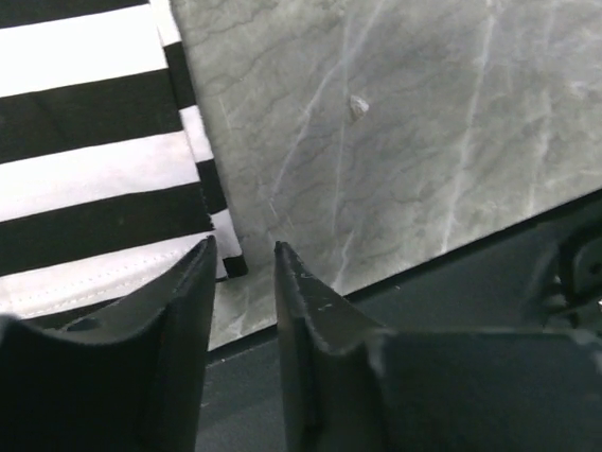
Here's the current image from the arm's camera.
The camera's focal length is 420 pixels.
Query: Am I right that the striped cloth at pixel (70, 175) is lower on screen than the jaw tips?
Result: No.
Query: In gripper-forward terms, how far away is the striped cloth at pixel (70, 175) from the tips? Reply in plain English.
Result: In the gripper's forward direction, the gap from the tips to the striped cloth at pixel (70, 175) measures 0.012 m.
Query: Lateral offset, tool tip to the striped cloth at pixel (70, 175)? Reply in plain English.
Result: The off-center distance of the striped cloth at pixel (70, 175) from the gripper centerline is 0.058 m to the left.
